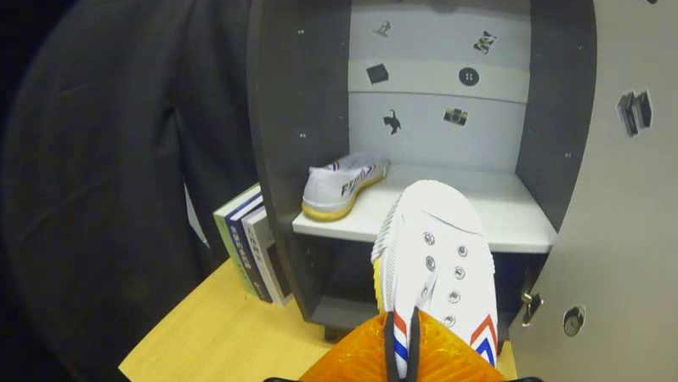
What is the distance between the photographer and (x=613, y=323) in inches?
4.17

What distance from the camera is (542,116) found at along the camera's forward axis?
1.105 ft

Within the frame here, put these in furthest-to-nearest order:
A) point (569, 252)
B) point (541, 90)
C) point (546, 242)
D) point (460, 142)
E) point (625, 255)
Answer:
point (460, 142) > point (541, 90) > point (546, 242) > point (569, 252) > point (625, 255)

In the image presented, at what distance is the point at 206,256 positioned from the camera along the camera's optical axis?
888 millimetres

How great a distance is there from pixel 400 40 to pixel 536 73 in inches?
10.19

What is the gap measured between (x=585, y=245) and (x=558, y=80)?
0.887 feet

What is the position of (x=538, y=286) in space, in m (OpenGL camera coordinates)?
(0.231, -0.132, -0.250)

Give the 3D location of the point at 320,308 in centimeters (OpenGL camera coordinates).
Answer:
(-3.9, -21.5, -41.6)

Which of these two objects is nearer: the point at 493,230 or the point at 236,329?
the point at 493,230

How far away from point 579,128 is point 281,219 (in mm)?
372

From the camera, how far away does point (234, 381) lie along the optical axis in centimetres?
36.7

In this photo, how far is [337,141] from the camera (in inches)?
19.68

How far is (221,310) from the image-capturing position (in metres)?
0.555

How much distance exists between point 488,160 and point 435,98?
0.579 ft

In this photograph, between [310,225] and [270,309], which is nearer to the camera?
[310,225]

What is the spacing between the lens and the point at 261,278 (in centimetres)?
52.9

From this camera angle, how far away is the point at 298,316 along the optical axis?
53.0cm

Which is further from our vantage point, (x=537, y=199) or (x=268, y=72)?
(x=537, y=199)

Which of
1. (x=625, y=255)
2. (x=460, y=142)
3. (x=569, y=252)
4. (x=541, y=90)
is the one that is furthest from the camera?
(x=460, y=142)

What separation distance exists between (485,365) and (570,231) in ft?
0.720

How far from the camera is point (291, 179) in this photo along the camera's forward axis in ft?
1.142

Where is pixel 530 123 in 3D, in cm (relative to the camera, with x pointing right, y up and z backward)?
(32.9, 14.5, -39.5)

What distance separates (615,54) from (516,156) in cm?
37.7
